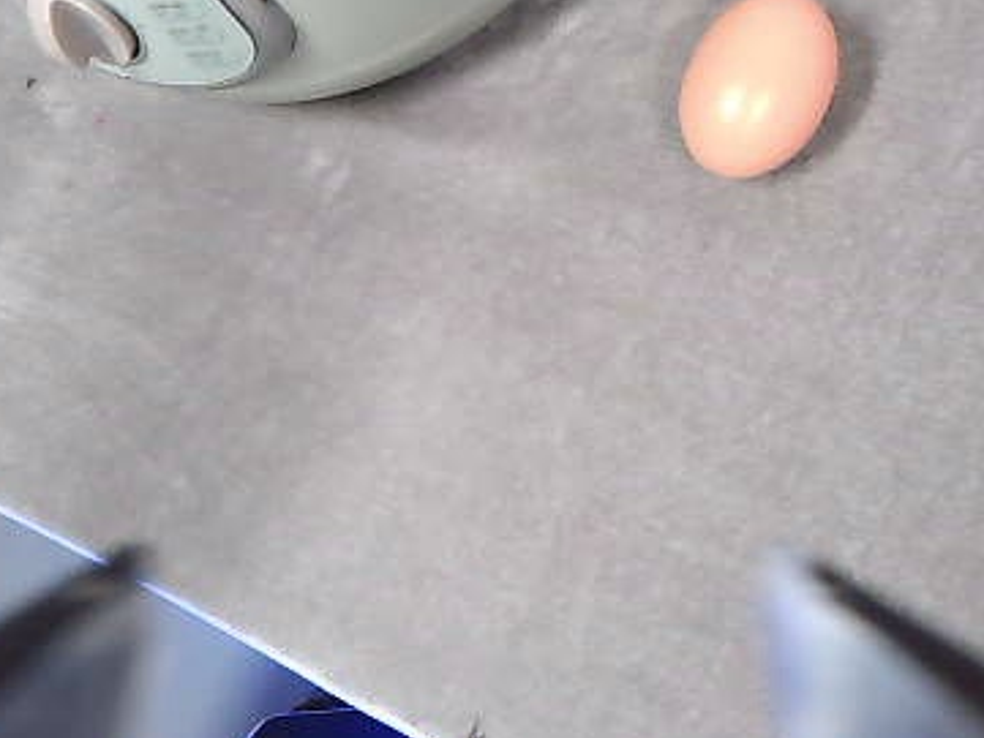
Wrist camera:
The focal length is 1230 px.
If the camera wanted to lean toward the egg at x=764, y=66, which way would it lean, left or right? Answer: right
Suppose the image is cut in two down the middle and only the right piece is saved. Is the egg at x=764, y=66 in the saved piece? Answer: yes
